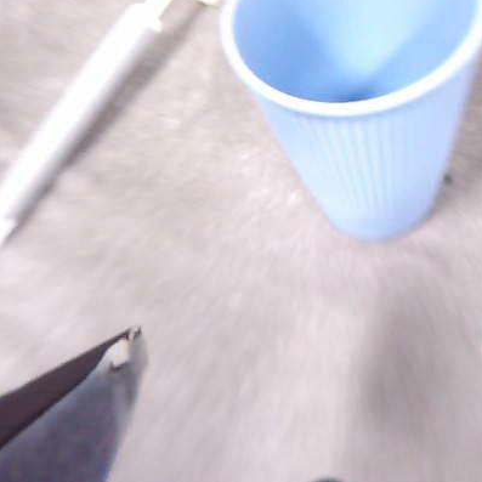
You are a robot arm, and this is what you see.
> If you average the pixel positions of the cup seen at (366, 106) and the brush handle seen at (67, 128), is the result to the right or left of the cup seen at (366, 106)?
left
> If the picture were mirrored vertically, on which side of the brush handle seen at (67, 128) would the cup seen at (366, 106) show up, right or left?
right
> If the two objects were slid sideways until they lined up along the camera's line of sight, which would block the other from view, the cup seen at (366, 106) or the brush handle seen at (67, 128)?
the cup
> Suppose a depth sensor's output is colored so far things are bright and near things are dark. Which of the brush handle seen at (67, 128) or the cup seen at (366, 106) shows up brighter?
the brush handle
